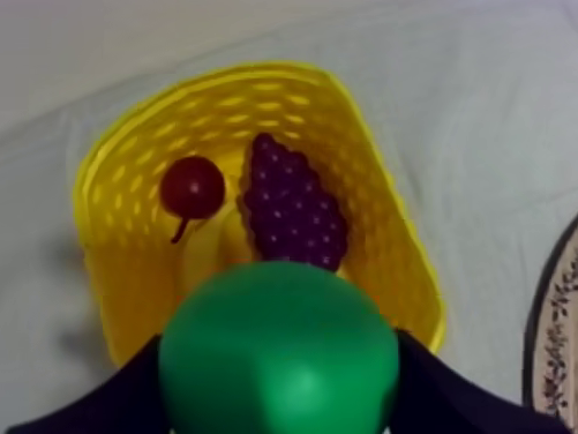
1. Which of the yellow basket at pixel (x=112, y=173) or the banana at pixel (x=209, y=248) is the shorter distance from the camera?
the yellow basket
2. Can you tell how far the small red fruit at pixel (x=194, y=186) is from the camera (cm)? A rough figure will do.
35 centimetres
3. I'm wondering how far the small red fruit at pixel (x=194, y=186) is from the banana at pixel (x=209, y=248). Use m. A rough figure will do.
0.06 metres
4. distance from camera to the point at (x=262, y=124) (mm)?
345 millimetres
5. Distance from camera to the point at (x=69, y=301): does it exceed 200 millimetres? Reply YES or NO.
YES
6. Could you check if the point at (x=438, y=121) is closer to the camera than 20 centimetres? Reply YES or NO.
NO
